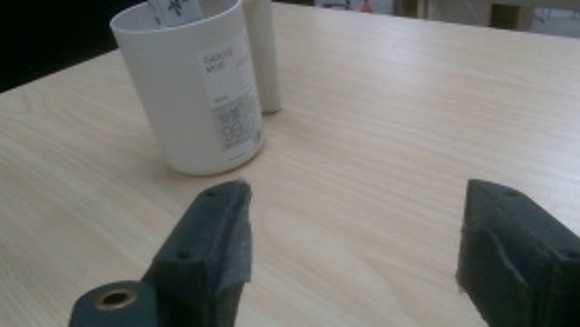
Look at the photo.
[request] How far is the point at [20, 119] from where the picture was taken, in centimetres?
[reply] 41.3 centimetres
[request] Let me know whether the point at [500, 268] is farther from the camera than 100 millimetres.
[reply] no
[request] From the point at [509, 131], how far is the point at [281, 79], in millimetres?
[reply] 199 millimetres
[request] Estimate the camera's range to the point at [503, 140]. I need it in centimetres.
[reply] 28.5 centimetres
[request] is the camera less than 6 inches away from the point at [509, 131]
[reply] no
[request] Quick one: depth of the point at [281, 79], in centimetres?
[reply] 41.3 centimetres
